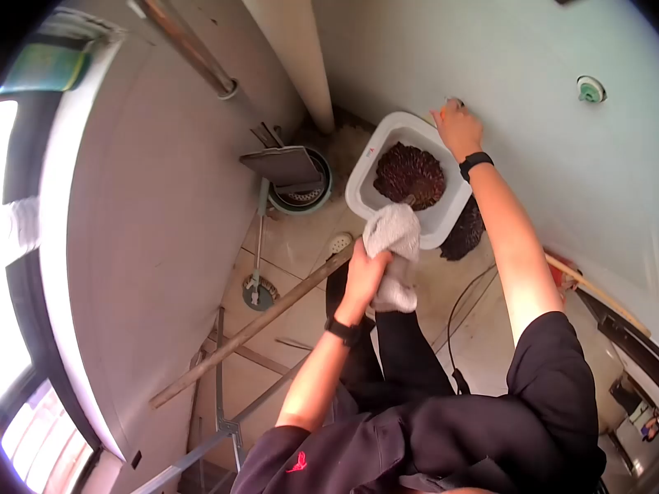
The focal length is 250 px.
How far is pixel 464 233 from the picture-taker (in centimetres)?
97.5

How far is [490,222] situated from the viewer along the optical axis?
1.028 feet

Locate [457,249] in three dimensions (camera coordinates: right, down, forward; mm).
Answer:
(575, 6, 1038)

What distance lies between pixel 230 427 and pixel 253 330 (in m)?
0.409

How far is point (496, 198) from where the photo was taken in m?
0.297

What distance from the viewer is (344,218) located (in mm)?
1058

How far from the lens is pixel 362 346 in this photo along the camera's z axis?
0.655 metres

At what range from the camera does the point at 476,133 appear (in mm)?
370

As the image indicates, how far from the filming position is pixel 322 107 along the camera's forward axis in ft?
2.113

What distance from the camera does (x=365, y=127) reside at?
97.6 cm

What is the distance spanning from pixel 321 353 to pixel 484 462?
0.276 m

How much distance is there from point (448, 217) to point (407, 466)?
0.693 metres

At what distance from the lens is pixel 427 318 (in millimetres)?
1194

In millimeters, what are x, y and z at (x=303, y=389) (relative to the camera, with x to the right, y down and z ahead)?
(-41, 206, 326)

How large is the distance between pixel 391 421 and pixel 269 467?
0.480 feet

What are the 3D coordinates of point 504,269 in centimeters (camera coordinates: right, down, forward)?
(22.3, 2.5, 26.9)

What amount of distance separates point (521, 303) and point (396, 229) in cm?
22.8

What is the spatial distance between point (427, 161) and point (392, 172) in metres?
0.122
